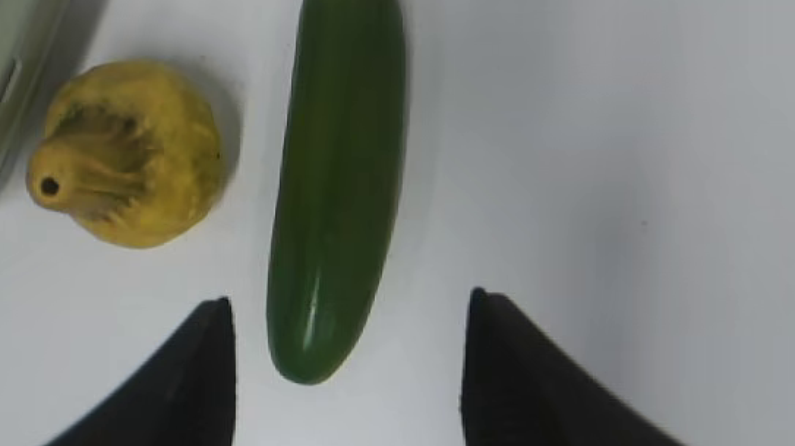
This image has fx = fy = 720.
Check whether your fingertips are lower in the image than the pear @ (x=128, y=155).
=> Yes.
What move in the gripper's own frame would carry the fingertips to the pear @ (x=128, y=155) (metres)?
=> 0.077 m left, 0.022 m down and 0.144 m forward.
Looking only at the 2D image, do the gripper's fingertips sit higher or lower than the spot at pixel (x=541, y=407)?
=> Higher.
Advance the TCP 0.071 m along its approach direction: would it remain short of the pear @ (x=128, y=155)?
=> Yes.
